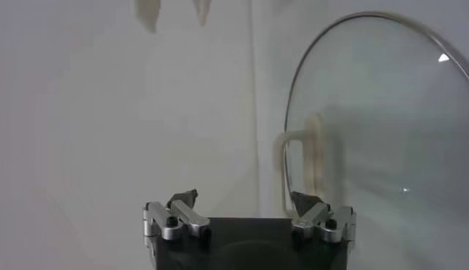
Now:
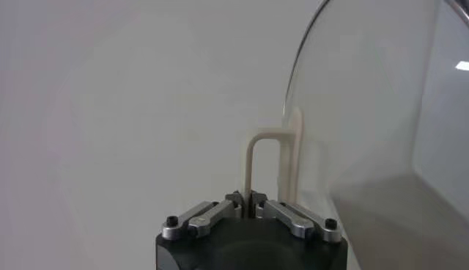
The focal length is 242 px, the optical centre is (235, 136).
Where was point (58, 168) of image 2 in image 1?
out of view
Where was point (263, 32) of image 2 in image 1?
[98, 71]
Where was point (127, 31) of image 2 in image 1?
out of view
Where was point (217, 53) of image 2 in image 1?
[46, 86]
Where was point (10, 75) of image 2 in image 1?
out of view
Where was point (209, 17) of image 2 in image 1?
[37, 50]
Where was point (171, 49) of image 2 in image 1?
out of view
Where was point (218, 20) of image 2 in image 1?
[47, 54]
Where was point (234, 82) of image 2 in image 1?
[68, 116]
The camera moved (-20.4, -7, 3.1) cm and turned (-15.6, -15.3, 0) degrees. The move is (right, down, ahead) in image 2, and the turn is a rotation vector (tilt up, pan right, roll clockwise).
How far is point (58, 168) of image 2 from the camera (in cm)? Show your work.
In image 1: out of view, so can't triangulate
Depth by eye ≈ 55.6 cm
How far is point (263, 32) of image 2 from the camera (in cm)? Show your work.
In image 1: (98, 71)
Lens distortion: small
Corrected for the turn = (98, 71) rotated by (15.6, 15.3, 0) degrees = (164, 5)
Disparity in x = 164 - 263 = -99 px
Pixels from centre = 164 - 235 = -71 px
Depth = (focal length · move right - pixels from centre · move ahead) / disparity = (242 · (-20.4) - (-71) · 3.1) / (-99) = (-4936.8 - (-220.1)) / (-99) = -4716.7 / (-99) = 47.6 cm
